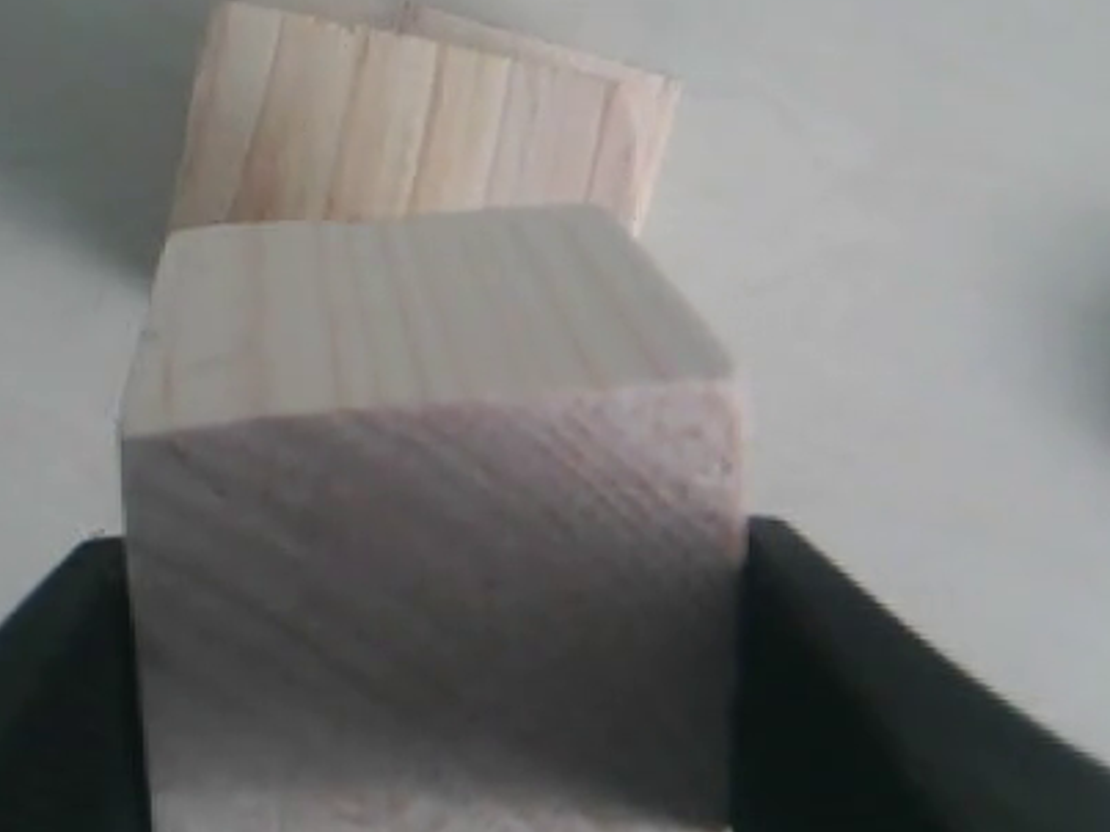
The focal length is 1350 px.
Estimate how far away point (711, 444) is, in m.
0.105
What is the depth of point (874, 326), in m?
0.314
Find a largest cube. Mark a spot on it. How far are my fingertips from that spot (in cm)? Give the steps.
Where the fingertips would meet: at (426, 637), depth ≈ 12.0 cm
Largest cube: at (433, 516), depth ≈ 10.4 cm
Forward = object depth − fingertip depth = 10.4 − 12.0 = -1.6 cm
Right of the fingertips ≈ 0.0 cm
Down from the fingertips ≈ -1.4 cm
Straight-line distance = √(forward² + right² + down²) = √((-1.6)² + 0.0² + (-1.4)²) = 2.1 cm
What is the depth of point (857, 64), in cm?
31.0
